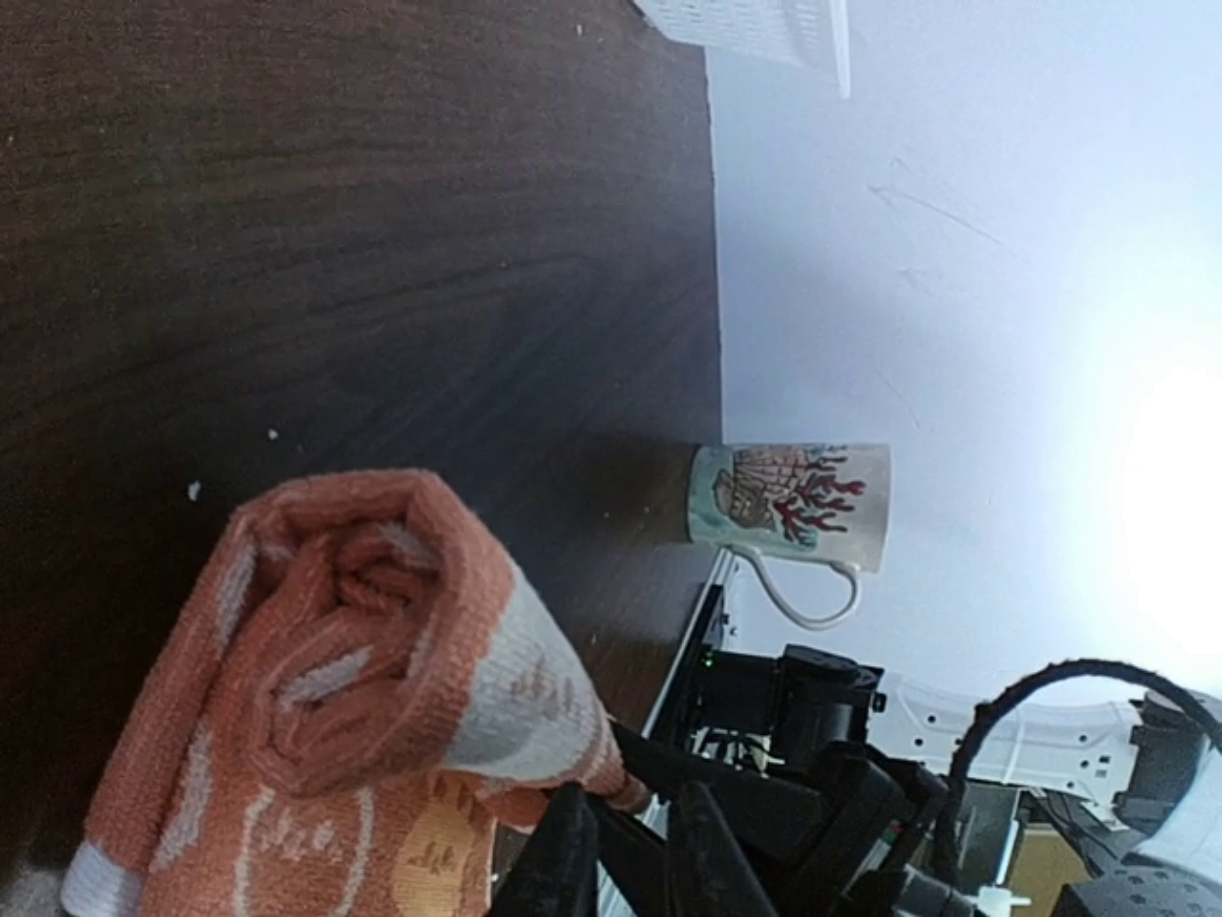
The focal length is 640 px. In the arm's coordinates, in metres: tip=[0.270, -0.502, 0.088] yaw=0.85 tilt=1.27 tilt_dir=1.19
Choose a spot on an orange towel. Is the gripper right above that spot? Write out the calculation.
Orange towel: pixel (367, 692)
Where the gripper would land: (281, 711)
Offset right in the image ≈ -0.013 m (as if seen from straight overhead; perspective puts the point's pixel right of the landing spot)
Offset up in the image ≈ 0.019 m
Image right, in the arm's axes = (cos(yaw), sin(yaw)) = (cos(0.85), sin(0.85)) = (0.660, 0.751)
Image up, in the arm's axes = (-sin(yaw), cos(yaw)) = (-0.751, 0.660)
Move = offset right · image right + offset up · image up = -0.013 · (0.660, 0.751) + 0.019 · (-0.751, 0.660) = (-0.023, 0.003) m
Goal = tip + move = (0.270, -0.502) + (-0.023, 0.003) = (0.247, -0.499) m
Distance to move = √((-0.023)² + 0.003²) = 0.023 m
Lined up (within 0.02 m)? 0.023 ≥ 0.02, so no
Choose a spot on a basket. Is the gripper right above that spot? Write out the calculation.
Basket: pixel (778, 29)
Where the gripper would land: (281, 711)
Offset right in the image ≈ 0.187 m
Offset up in the image ≈ 0.244 m
Image right, in the arm's axes = (cos(yaw), sin(yaw)) = (cos(0.85), sin(0.85)) = (0.660, 0.751)
Image up, in the arm's axes = (-sin(yaw), cos(yaw)) = (-0.751, 0.660)
Move = offset right · image right + offset up · image up = 0.187 · (0.660, 0.751) + 0.244 · (-0.751, 0.660) = (-0.060, 0.301) m
Goal = tip + move = (0.270, -0.502) + (-0.060, 0.301) = (0.210, -0.201) m
Distance to move = √((-0.060)² + 0.301²) = 0.307 m
Lined up (within 0.02 m)? 0.307 ≥ 0.02, so no
